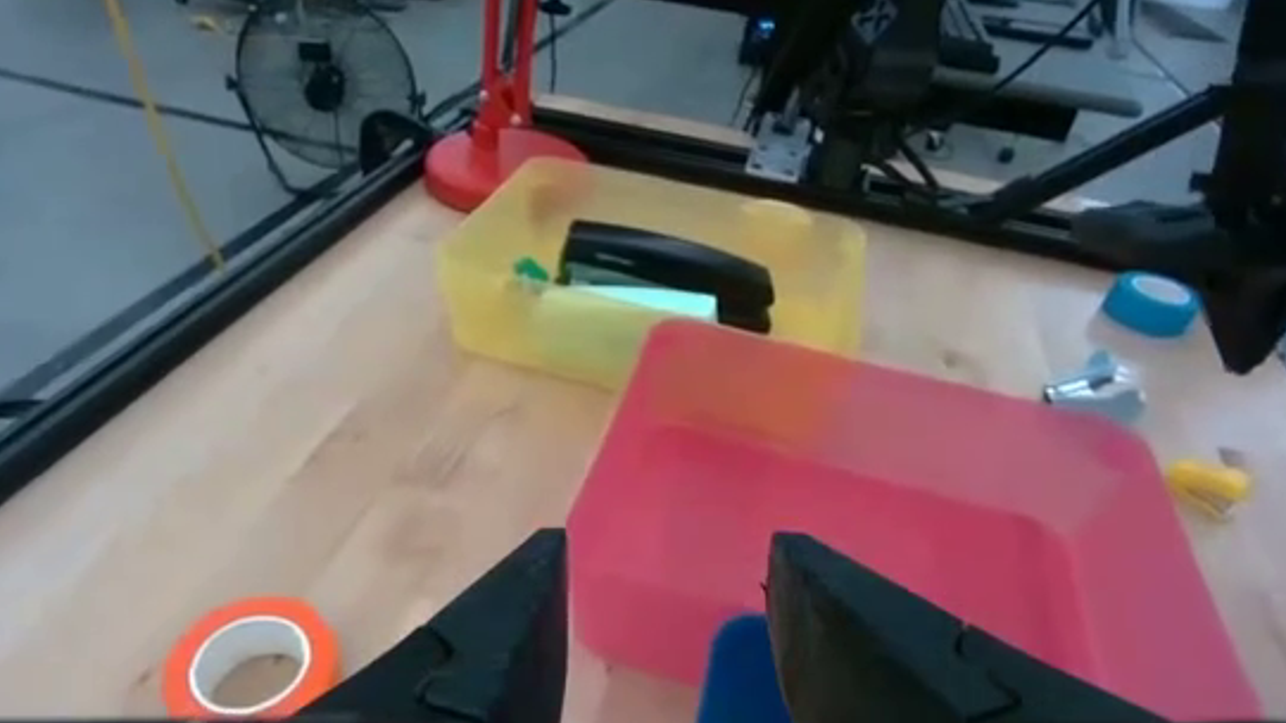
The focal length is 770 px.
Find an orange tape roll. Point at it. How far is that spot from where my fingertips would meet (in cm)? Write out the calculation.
Where the fingertips would meet: pixel (662, 554), depth ≈ 11.0 cm
Orange tape roll: pixel (260, 626), depth ≈ 30.6 cm
Ahead = object depth - fingertip depth = 30.6 - 11.0 = 19.6 cm
Right of the fingertips ≈ -14.2 cm
Down from the fingertips ≈ 6.4 cm
Straight-line distance = sqrt(ahead^2 + right^2 + down^2) = sqrt(19.6^2 + (-14.2)^2 + 6.4^2) = 25.0 cm
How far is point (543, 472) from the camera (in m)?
0.416
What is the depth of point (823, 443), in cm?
43.6
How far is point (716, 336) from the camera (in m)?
0.420
